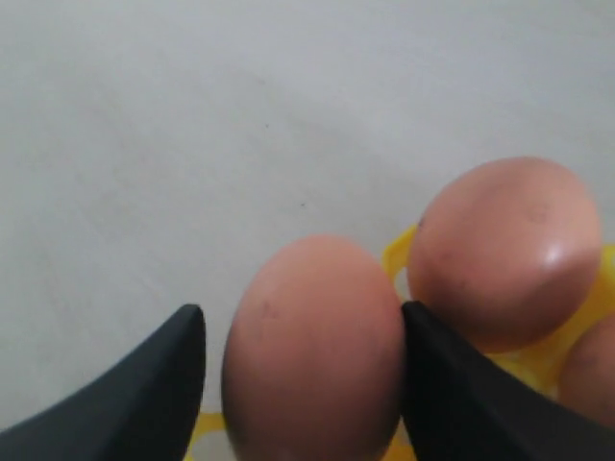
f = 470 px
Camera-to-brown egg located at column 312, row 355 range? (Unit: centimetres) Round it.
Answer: 9
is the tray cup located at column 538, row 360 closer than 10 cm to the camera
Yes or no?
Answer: no
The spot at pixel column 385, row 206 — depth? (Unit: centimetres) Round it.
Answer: 20
